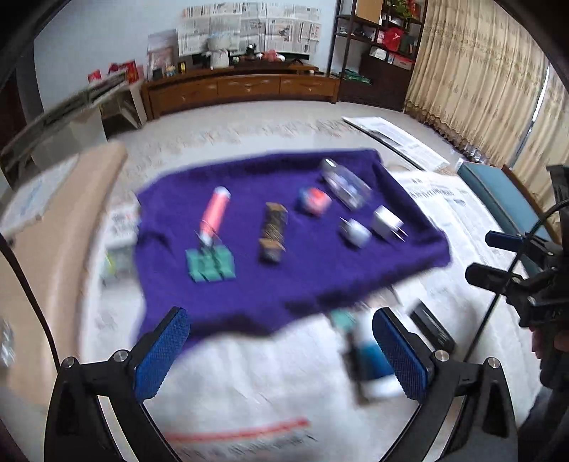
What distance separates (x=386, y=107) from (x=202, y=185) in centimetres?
281.0

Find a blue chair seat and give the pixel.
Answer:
(498, 192)

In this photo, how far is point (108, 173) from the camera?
0.291m

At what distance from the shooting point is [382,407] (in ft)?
0.478

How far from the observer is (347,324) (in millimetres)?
195

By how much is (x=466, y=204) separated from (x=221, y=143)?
0.534m

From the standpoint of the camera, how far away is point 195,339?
0.552ft

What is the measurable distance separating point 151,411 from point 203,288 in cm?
13.7

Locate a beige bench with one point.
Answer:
(64, 220)

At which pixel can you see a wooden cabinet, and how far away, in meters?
(242,87), 1.539 meters

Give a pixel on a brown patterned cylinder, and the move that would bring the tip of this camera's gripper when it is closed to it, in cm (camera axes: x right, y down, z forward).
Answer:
(274, 227), offset (-0.7, -5.6, 11.0)

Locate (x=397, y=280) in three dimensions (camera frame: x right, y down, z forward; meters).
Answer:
(0.124, 0.036, 0.210)

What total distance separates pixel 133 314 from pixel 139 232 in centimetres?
8.6

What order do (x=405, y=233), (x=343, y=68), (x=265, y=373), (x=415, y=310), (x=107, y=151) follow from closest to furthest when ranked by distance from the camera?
(x=265, y=373), (x=415, y=310), (x=405, y=233), (x=107, y=151), (x=343, y=68)

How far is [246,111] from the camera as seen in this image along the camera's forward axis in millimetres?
1550

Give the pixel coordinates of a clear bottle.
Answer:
(343,183)

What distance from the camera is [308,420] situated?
141 millimetres

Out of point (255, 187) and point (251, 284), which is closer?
point (251, 284)

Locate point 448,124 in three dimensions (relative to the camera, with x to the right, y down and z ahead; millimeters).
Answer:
(1888, -1387, 1631)

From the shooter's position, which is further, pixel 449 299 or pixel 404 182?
pixel 404 182

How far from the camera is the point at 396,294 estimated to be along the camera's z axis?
0.217 metres

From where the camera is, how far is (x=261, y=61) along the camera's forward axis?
1.372m

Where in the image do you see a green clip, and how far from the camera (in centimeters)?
(210, 265), 20.6 centimeters
